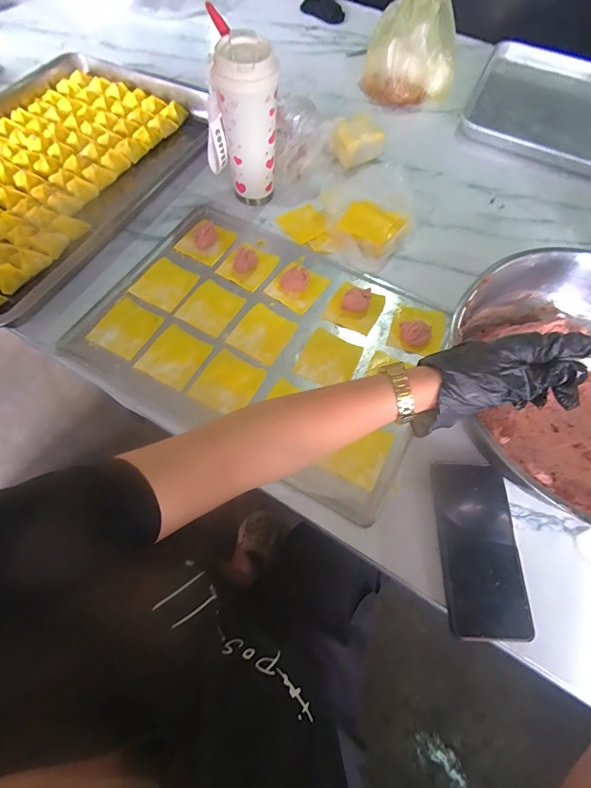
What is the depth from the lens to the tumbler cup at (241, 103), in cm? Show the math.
Edge pixels: (241, 30), (245, 203)
Real span across the line of sight ≈ 26.4 cm
Span in the image = √((245 − 241)² + (203 − 30)²) = 173 px
Focal length ≈ 350 px
Distance = focal length × real span ÷ span in the image = 350 × 26.4 ÷ 173 = 53.4 cm
